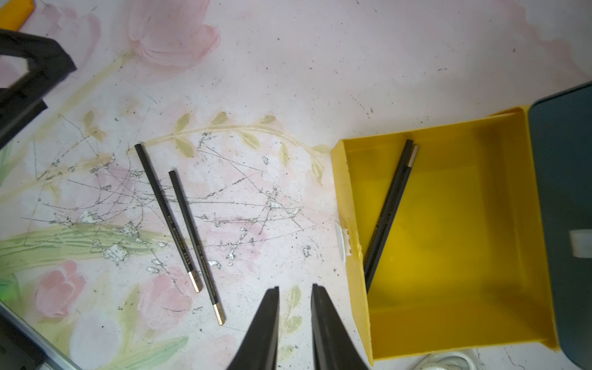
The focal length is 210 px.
tool-frame up/down offset to the black pencil at (410, 149) = 14 millimetres up
fingertip-to-black pencil at (410, 149) lateral offset = 129 millimetres right
the black pencil at (410, 149) forward distance from tips along the gripper's pointing direction = 160 millimetres
the dark pencil at (182, 201) lateral offset from jaws = 132 millimetres left
remaining gripper advance to the dark pencil at (182, 201) = 143 millimetres
